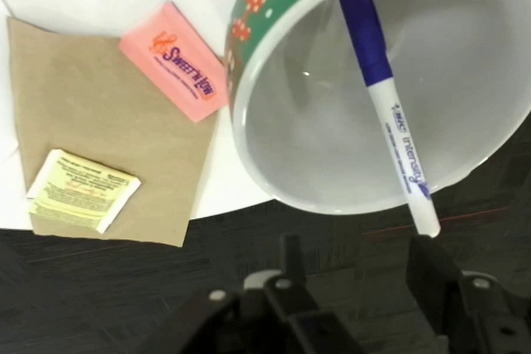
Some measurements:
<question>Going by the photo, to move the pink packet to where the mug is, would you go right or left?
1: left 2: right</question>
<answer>2: right</answer>
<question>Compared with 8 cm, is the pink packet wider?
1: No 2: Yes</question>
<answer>1: No</answer>
